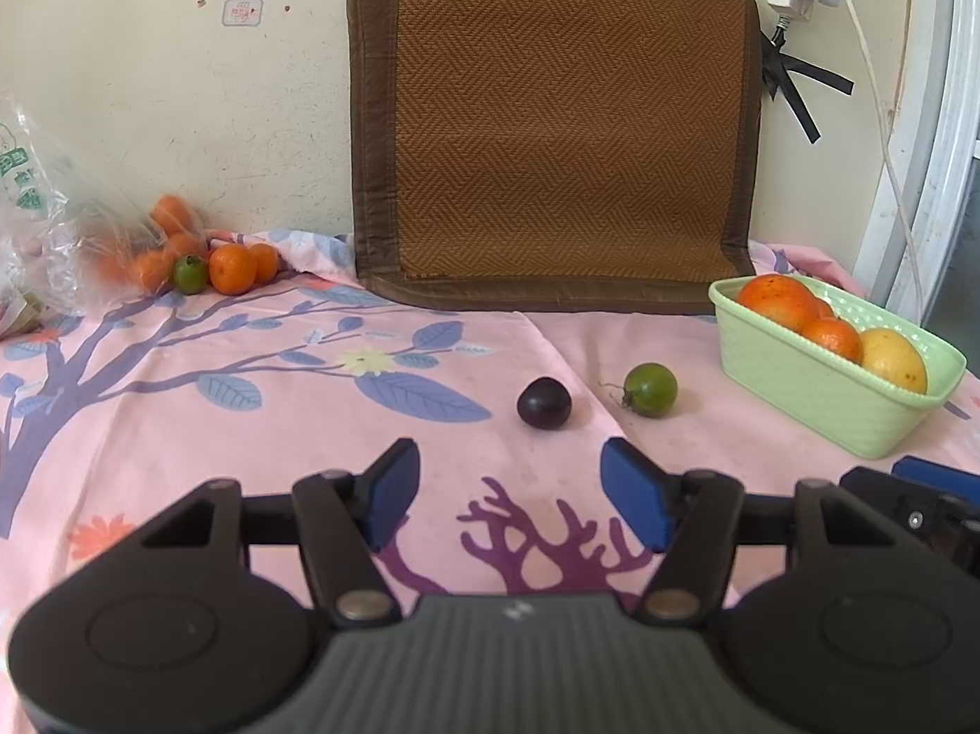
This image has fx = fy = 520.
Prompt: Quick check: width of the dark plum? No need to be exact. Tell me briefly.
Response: It measures about 1 in.

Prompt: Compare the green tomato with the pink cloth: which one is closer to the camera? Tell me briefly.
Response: The pink cloth is nearer.

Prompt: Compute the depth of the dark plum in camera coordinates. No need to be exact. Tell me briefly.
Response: Around 9 in.

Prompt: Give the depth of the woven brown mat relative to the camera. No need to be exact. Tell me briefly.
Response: The camera is 17 in from the woven brown mat.

